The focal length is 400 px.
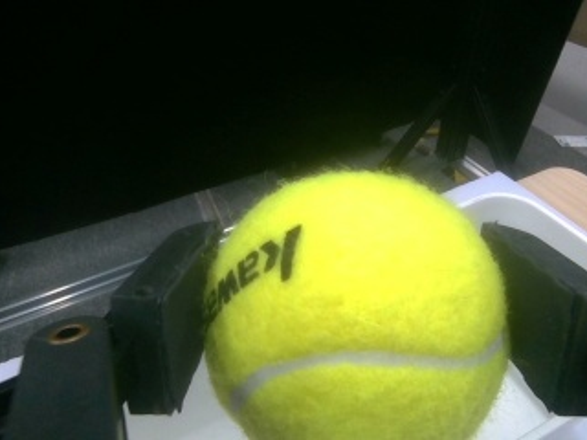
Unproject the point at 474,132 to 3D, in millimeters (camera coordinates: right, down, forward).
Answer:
(640, -308, 1377)

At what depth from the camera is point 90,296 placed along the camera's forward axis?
44.80 inches

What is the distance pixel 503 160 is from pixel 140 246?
1.211 metres

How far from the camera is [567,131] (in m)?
1.640

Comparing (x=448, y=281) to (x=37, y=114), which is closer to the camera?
(x=448, y=281)

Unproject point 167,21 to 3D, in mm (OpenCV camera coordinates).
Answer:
(-277, -441, 892)

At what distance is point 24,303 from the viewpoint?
3.703 feet

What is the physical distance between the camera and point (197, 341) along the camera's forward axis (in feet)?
0.258

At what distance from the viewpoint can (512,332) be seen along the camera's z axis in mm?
79

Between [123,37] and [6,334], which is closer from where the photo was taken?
[123,37]

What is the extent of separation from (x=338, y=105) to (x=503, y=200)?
1.085 meters

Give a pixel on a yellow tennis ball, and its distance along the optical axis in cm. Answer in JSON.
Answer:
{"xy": [356, 307], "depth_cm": 5.2}

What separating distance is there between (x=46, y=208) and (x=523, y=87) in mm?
1387

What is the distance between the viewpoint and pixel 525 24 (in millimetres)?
1060

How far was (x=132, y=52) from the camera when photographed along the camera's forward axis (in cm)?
90.9

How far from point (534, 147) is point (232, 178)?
4.023 ft

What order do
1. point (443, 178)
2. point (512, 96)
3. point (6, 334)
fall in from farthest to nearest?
point (443, 178) → point (512, 96) → point (6, 334)

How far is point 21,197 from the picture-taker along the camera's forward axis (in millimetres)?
1034
